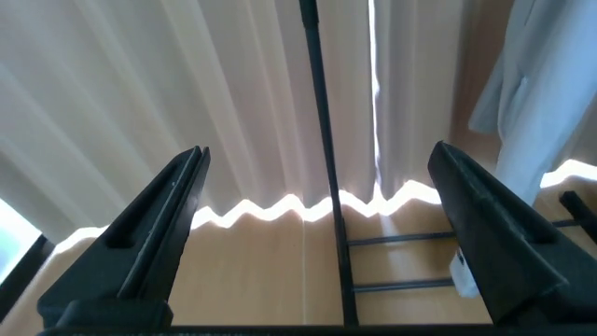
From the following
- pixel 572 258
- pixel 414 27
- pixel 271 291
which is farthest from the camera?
pixel 271 291

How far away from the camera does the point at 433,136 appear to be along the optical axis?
0.960 m

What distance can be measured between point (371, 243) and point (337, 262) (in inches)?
5.49

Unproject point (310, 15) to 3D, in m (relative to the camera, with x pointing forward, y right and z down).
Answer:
(0.482, 0.024, -0.242)

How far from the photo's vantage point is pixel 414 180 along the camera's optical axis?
3.555 feet

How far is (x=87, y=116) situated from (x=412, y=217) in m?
1.152

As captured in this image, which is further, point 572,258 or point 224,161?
point 224,161

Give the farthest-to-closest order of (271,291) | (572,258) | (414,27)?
(271,291) > (414,27) > (572,258)

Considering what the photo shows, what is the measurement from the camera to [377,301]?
922mm

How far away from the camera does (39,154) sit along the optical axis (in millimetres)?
1059

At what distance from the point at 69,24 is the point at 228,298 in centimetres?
92.3

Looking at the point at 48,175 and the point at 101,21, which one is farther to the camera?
the point at 48,175

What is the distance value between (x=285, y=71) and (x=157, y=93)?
0.398 meters

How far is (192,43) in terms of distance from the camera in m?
0.827

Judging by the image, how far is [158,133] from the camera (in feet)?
3.311

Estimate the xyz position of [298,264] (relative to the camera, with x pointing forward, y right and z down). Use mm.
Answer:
(1076, 13, 347)

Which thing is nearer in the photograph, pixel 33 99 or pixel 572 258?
pixel 572 258

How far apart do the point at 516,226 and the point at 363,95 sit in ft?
2.580

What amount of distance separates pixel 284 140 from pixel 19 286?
3.898ft

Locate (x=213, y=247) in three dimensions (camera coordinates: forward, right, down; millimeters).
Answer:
(1204, -327, 321)

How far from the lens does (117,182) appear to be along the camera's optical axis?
1.156 m

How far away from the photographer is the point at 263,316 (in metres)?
0.956

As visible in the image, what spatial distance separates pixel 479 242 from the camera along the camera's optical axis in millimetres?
152
